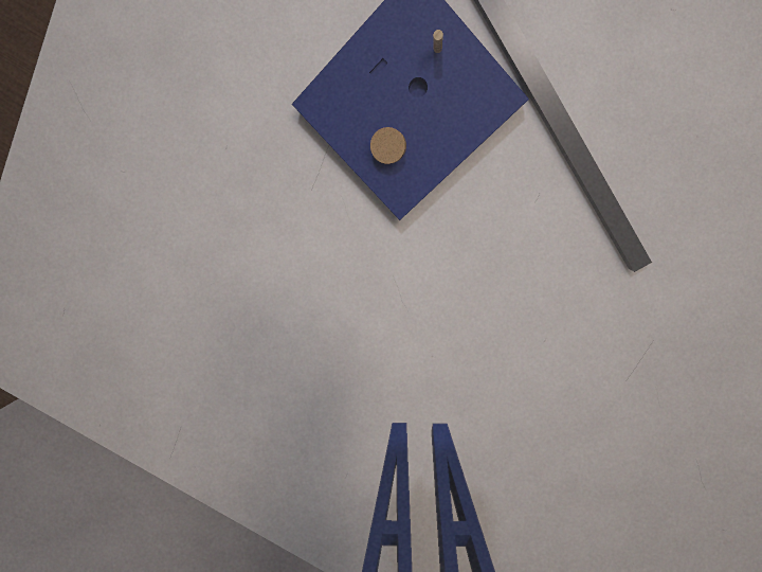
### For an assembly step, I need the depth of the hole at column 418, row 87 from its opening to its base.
1.1 centimetres

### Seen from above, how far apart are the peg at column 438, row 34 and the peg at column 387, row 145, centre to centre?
6.1 centimetres

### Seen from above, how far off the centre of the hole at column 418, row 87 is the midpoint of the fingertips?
11.0 centimetres

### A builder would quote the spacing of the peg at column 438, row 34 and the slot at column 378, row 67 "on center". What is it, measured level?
3.6 centimetres

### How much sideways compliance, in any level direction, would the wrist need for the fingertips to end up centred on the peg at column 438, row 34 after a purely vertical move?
13.0 centimetres

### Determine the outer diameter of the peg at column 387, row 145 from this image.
2.1 centimetres

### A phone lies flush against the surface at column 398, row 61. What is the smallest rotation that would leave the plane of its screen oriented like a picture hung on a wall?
90 degrees

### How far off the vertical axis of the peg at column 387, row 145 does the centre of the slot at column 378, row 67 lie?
4.5 centimetres

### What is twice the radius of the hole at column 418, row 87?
1.1 centimetres

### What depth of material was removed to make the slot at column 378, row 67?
0.3 centimetres

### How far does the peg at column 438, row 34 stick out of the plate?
3.2 centimetres

